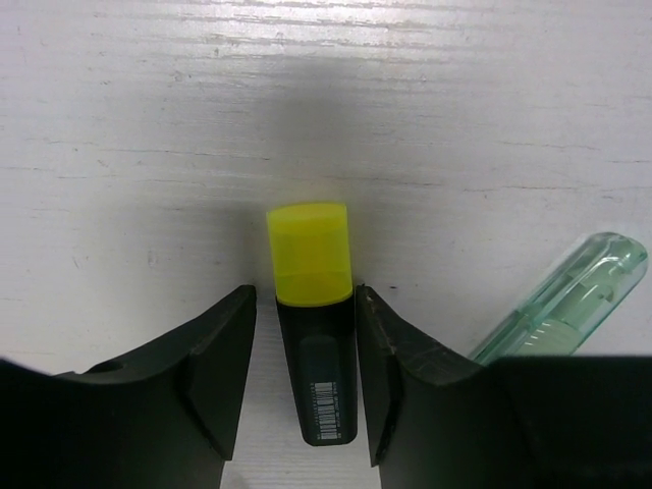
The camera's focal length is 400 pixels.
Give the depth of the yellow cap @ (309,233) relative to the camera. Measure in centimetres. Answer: Around 12.4cm
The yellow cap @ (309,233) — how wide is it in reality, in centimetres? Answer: Around 2.5cm
